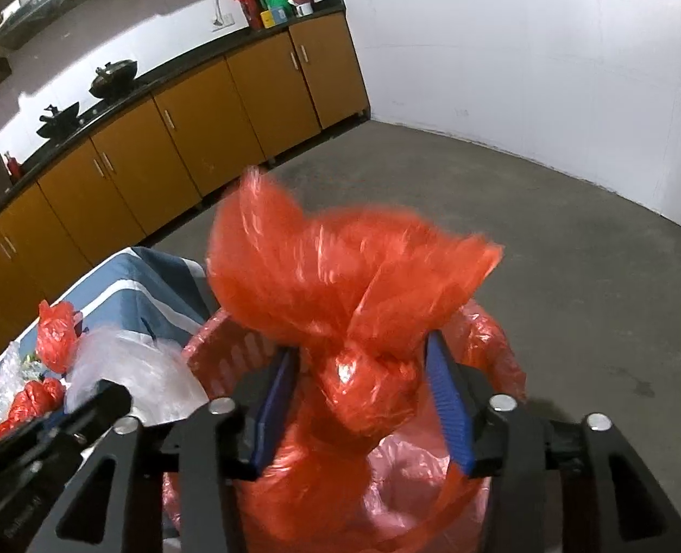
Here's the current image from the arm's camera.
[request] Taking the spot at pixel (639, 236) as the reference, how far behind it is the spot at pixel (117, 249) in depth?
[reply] 78.2 centimetres
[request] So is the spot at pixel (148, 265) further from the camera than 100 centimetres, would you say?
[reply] No
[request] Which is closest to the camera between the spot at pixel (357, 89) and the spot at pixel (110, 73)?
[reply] The spot at pixel (110, 73)
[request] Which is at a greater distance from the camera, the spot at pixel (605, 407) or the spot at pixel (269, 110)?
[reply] The spot at pixel (269, 110)
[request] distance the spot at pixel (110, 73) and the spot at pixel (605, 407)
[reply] 225.3 centimetres
